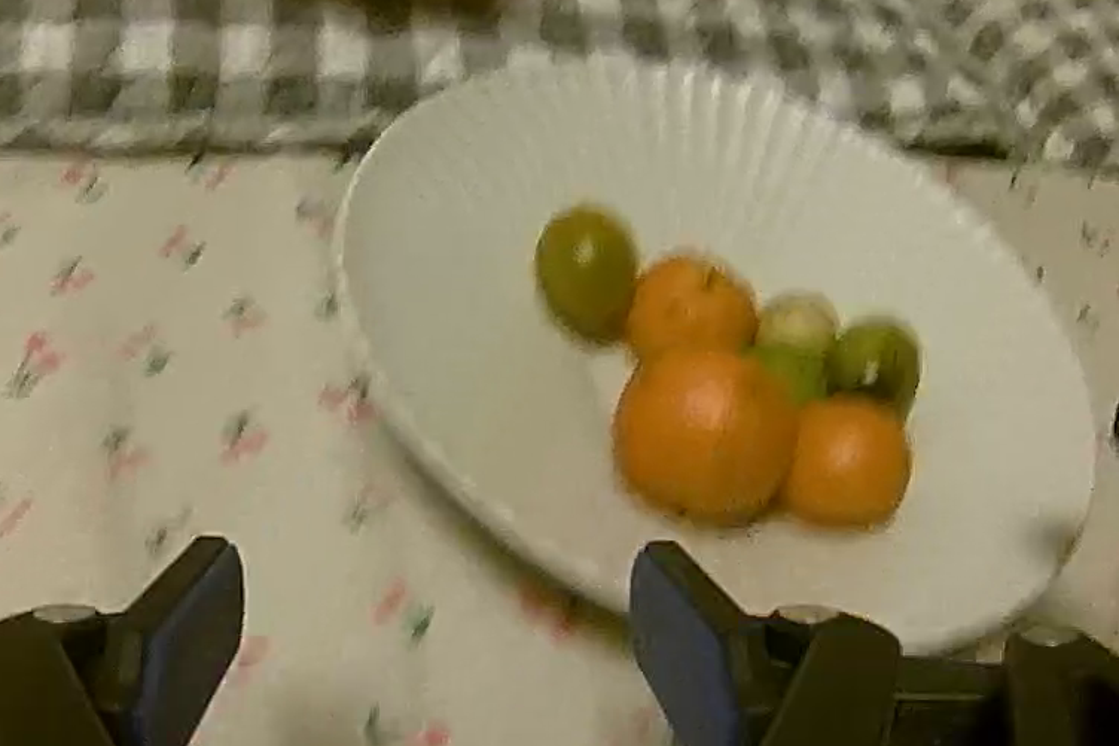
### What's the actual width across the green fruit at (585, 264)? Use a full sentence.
The span of the green fruit at (585, 264) from edge to edge is 2.7 cm.

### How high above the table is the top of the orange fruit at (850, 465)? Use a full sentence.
Measured up from the table, the highest point of the orange fruit at (850, 465) is at 3.9 cm.

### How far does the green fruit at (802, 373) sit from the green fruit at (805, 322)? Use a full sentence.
Measured point to point, the green fruit at (805, 322) and the green fruit at (802, 373) are 2.3 cm apart.

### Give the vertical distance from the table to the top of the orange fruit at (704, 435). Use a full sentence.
Measured up from the table, the highest point of the orange fruit at (704, 435) is at 5.1 cm.

